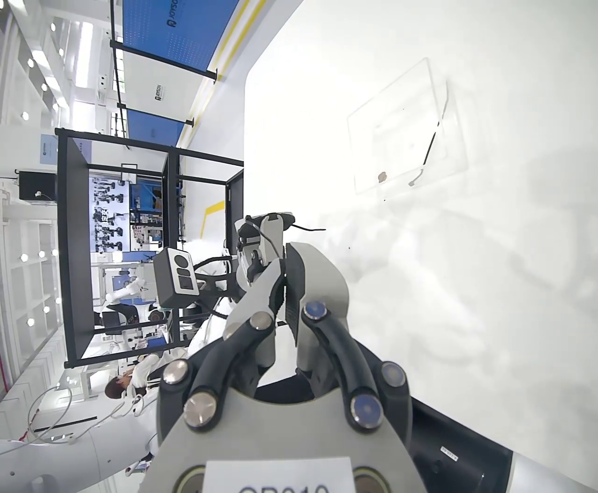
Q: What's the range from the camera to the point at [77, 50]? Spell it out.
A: Eleven feet.
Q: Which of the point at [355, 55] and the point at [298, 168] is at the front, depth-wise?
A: The point at [355, 55].
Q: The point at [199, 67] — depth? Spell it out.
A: Eight feet.
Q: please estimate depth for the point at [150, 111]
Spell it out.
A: Ten feet.
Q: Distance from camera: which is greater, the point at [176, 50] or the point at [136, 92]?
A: The point at [136, 92].
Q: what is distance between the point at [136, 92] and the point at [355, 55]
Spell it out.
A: Twelve feet.
